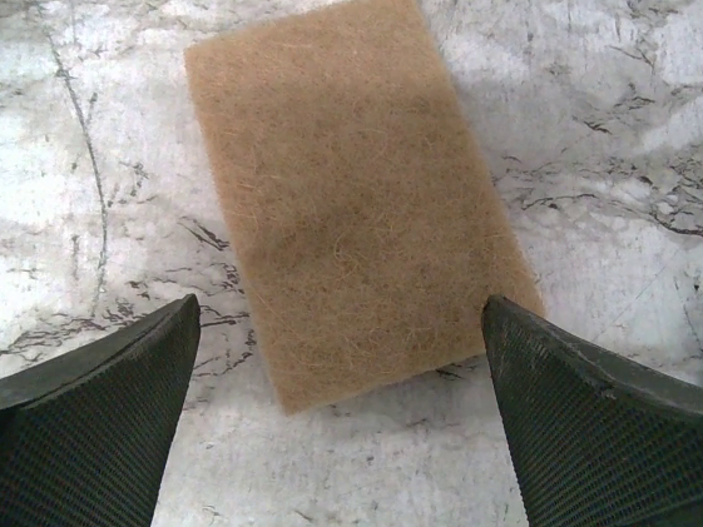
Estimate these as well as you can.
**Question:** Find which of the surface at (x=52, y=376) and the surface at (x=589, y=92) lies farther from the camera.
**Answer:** the surface at (x=589, y=92)

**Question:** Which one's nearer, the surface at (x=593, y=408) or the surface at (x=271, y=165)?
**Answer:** the surface at (x=593, y=408)

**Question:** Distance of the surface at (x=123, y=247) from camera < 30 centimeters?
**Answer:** yes

